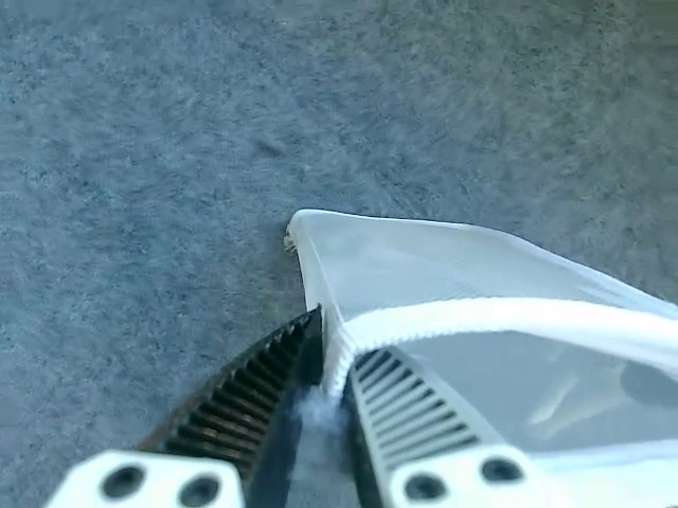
Taking the point at (236, 487) as the reference, how far behind it is the point at (590, 205) in depth (cm)?
Answer: 24.6
Less than 70 cm from the camera: is that where the point at (567, 40) is?
Answer: Yes.
How far into the scene is the point at (329, 33), counting from the camera (cm)?
Answer: 33.3
